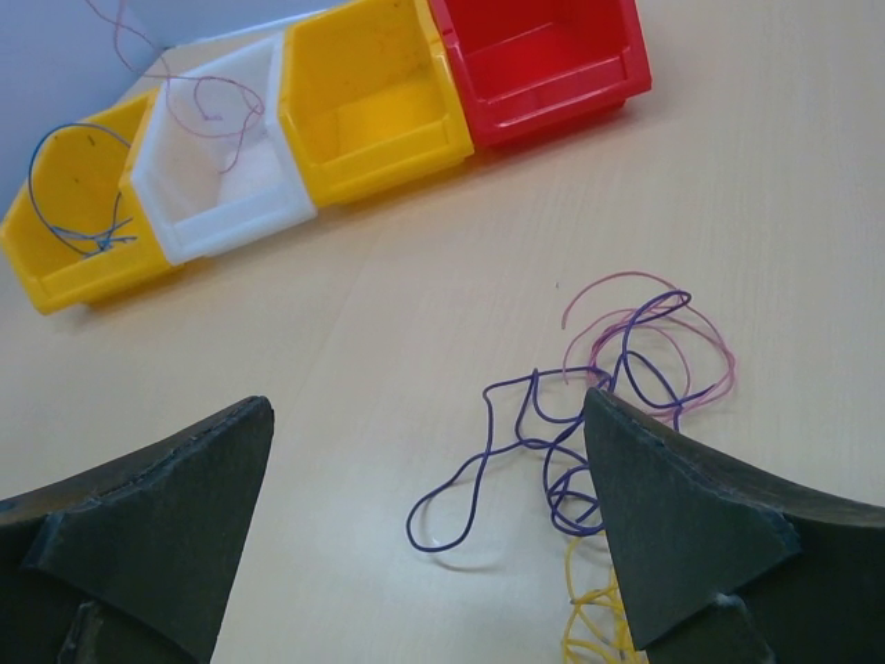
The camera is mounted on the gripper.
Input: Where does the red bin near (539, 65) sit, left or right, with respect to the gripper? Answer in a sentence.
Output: Horizontally, the red bin near (539, 65) is offset from the gripper to the right.
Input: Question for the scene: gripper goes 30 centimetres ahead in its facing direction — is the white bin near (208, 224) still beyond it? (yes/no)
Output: No
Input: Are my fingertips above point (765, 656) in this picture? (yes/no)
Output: Yes.
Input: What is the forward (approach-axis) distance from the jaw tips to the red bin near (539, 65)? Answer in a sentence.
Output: Only counting the approach direction, the red bin near (539, 65) is forward of the fingertip plane by 372 millimetres.
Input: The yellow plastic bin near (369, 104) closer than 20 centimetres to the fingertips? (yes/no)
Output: No
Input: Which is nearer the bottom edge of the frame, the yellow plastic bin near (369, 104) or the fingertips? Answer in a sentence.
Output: The fingertips are closer to the bottom edge than the yellow plastic bin near (369, 104).
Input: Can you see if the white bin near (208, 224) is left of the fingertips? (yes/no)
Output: Yes
